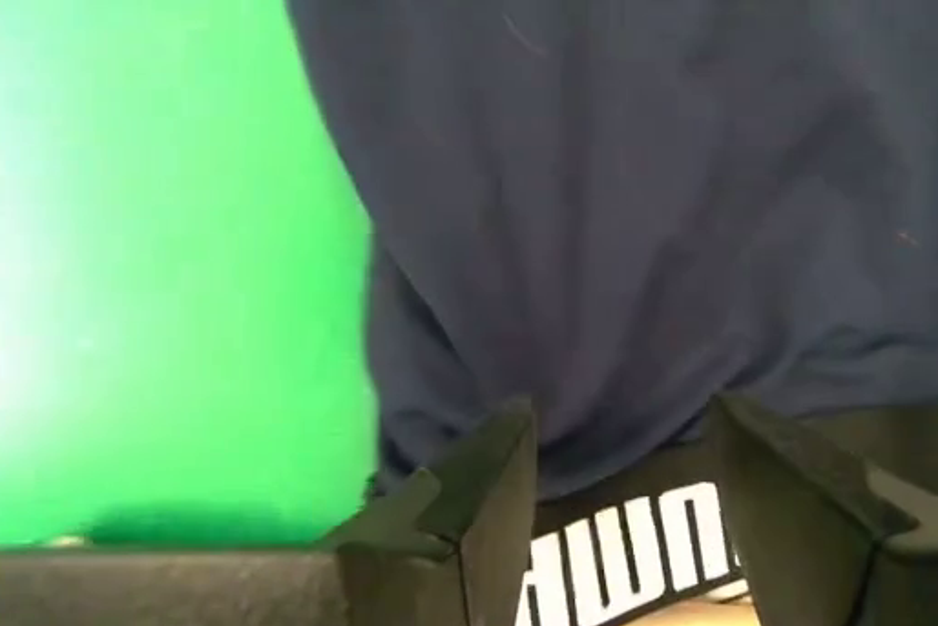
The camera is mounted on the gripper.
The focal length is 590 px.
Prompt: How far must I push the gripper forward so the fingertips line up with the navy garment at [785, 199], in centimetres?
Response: The forward offset of the navy garment at [785, 199] from the gripper's fingertips along the gripper's axis is 4.8 centimetres.

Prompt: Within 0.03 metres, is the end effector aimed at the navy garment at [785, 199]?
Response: nope

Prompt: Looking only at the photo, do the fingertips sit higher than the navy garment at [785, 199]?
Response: Nope.

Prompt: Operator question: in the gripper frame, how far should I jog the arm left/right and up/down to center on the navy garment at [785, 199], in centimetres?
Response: Aligning the claw with the navy garment at [785, 199] in the end effector's frame takes 4.3 centimetres right and 3.5 centimetres up.

